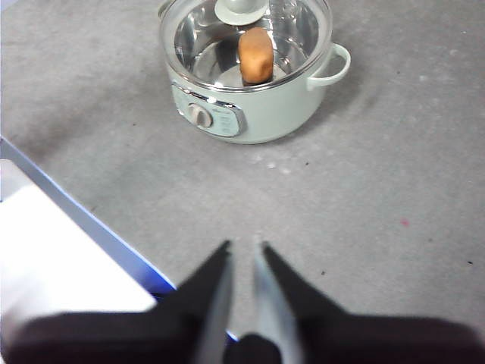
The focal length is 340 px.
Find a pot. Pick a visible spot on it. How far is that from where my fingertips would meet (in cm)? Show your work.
Where the fingertips would meet: pixel (248, 246), depth ≈ 13.4 cm
Pot: pixel (273, 114), depth ≈ 46.4 cm
Ahead = object depth − fingertip depth = 46.4 − 13.4 = 33.0 cm
Right of the fingertips ≈ 3.3 cm
Down from the fingertips ≈ -11.7 cm
Distance = √(ahead² + right² + down²) = √(33.0² + 3.3² + (-11.7)²) = 35.2 cm
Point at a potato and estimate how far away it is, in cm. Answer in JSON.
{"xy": [256, 54], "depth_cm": 49.1}
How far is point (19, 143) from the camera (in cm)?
58.0
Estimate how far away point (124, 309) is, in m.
0.447
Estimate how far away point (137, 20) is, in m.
0.701
